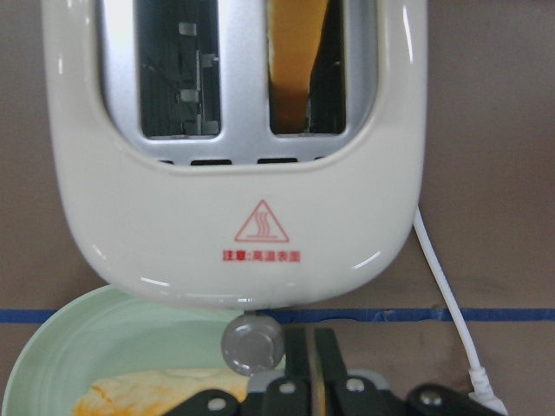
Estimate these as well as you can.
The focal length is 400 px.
1. If you measured from the camera, would the silver end knob seen at (x=251, y=342) or the surface at (x=53, y=399) be closer?
1) the silver end knob seen at (x=251, y=342)
2) the surface at (x=53, y=399)
1
2. Find the distance between the surface at (x=524, y=387) and the camera.
1) 30.4 centimetres
2) 16.9 centimetres
1
3. What depth would a depth sensor at the camera report for the surface at (x=475, y=314)?
1) 30.0 centimetres
2) 59.2 centimetres
1
4. which of the surface at (x=342, y=201) and the surface at (x=528, y=15) does the camera see from farther away
1) the surface at (x=528, y=15)
2) the surface at (x=342, y=201)
1
